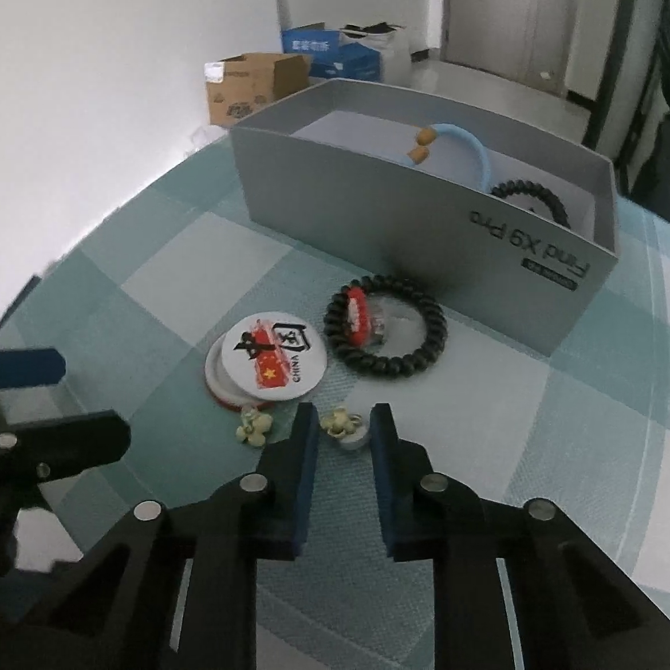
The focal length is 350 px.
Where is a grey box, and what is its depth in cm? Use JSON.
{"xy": [327, 172], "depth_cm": 13.9}
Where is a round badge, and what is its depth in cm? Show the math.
Location: (273, 355)
Edges: (221, 356), (326, 356)
Size in pixels = 326 - 221 = 105 px
Actual size ~ 4.2 cm
Depth = focal length * actual size / size in pixels = 350 * 4.2 / 105 = 14.0 cm
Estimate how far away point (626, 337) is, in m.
0.142
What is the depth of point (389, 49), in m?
1.056
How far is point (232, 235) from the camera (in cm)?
19.1
